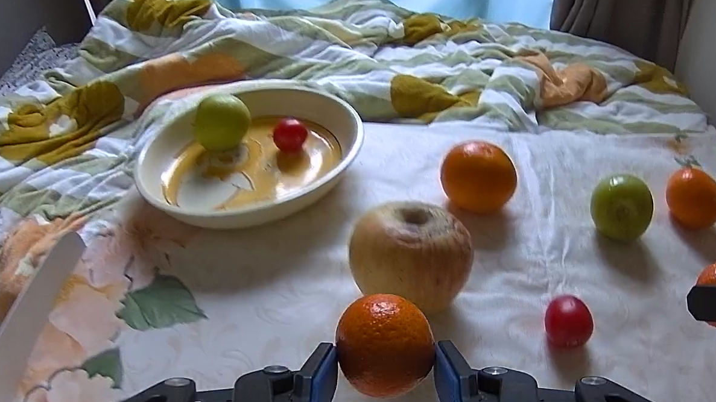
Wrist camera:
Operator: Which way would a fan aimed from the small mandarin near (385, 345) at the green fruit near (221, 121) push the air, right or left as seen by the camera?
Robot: Left
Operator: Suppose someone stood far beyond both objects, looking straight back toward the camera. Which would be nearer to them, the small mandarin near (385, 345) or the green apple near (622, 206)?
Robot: The green apple
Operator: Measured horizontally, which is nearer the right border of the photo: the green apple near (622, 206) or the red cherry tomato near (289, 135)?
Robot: The green apple
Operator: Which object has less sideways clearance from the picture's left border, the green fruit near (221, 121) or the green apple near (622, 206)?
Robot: The green fruit
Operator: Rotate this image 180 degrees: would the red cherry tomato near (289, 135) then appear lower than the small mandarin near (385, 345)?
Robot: Yes
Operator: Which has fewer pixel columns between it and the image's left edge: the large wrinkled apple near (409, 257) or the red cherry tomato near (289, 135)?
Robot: The red cherry tomato
